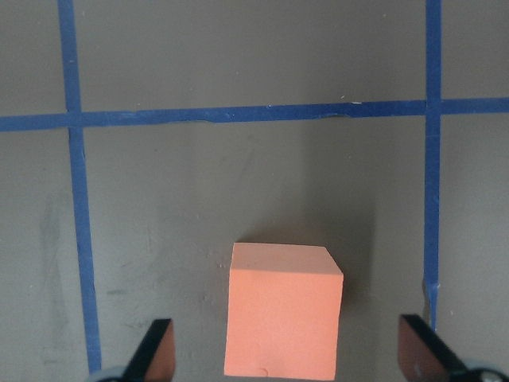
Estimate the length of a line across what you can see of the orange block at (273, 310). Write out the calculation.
Physical size ≈ 5.7 cm
Opposite edges: (228, 308), (338, 314)
Apparent size = √((338 - 228)² + (314 - 308)²) = 110 px
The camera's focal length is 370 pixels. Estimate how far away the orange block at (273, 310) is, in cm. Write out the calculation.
Depth = focal length · physical size / apparent size = 370 · 5.7 / 110 = 19.2 cm
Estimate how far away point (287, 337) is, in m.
0.194
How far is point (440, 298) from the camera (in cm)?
25.4
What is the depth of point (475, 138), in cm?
24.1
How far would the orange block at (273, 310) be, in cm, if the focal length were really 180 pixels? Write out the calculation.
Depth = focal length · physical size / apparent size = 180 · 5.7 / 110 = 9.3 cm
